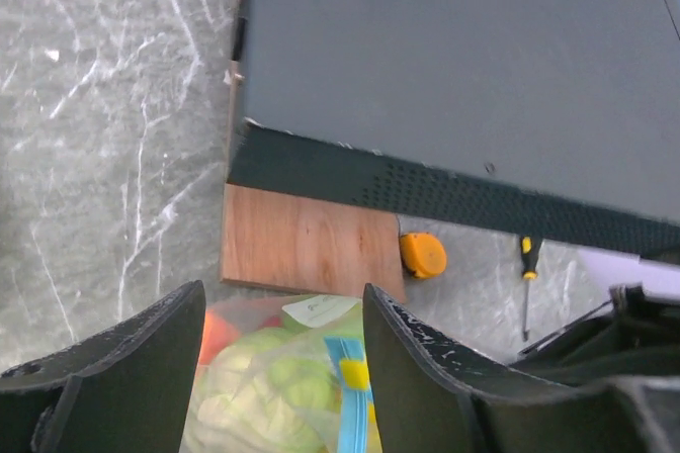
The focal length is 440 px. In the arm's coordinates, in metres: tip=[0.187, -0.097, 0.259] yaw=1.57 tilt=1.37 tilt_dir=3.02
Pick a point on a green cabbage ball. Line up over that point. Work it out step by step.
Green cabbage ball: at (250, 438)
Going straight down, the gripper lands at: (132, 379)
Offset right in the picture: about 0.043 m
Offset up in the picture: about -0.044 m
Picture right, in the arm's axes = (cos(yaw), sin(yaw)) = (cos(1.57), sin(1.57)) = (0.001, 1.000)
Picture up, in the arm's axes = (-sin(yaw), cos(yaw)) = (-1.000, 0.001)
Move = offset right * picture right + offset up * picture up = 0.043 * (0.001, 1.000) + (-0.044) * (-1.000, 0.001) = (0.044, 0.043) m
Goal = tip + move = (0.187, -0.097) + (0.044, 0.043) = (0.231, -0.054) m
Length of the move = sqrt(0.044^2 + 0.043^2) = 0.062 m
Already lined up (within 0.02 m)? 0.062 >= 0.02, so no
